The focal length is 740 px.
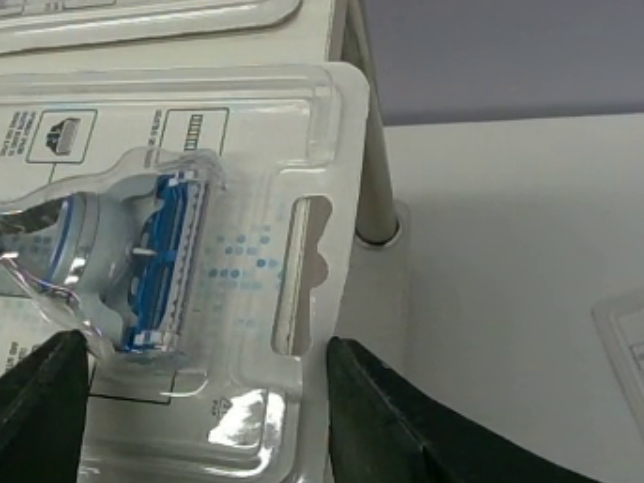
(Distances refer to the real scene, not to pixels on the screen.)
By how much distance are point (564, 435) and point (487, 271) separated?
113 millimetres

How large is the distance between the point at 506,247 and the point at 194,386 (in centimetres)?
40.4

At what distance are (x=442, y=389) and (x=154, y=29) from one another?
0.35 m

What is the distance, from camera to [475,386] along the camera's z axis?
1.587 feet

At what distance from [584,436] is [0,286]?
0.39 m

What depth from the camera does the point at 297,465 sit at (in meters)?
0.14

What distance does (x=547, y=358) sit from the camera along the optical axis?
19.08 inches

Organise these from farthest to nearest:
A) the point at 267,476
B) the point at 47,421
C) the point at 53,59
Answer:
the point at 53,59 > the point at 267,476 > the point at 47,421

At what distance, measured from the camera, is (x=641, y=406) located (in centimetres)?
46.3

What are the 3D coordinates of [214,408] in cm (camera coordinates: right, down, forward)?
(-2.1, 3.3, 14.3)

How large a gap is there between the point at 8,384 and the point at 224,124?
8.3 centimetres

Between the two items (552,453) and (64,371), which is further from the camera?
(552,453)

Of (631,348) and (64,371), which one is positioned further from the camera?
(631,348)

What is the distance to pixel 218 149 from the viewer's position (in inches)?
6.54

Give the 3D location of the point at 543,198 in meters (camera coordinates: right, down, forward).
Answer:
(0.149, -0.029, 0.531)

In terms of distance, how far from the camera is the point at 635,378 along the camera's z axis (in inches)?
18.52

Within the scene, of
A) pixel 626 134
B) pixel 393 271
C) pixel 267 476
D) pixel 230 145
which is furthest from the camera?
pixel 626 134

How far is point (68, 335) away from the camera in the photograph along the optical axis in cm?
13.6

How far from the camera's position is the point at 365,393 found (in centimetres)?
10.9

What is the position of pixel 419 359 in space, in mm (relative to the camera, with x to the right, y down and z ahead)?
(62, 77, 496)

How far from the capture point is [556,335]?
1.607 ft

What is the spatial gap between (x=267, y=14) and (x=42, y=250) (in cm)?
8.0

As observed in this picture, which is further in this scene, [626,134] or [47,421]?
[626,134]
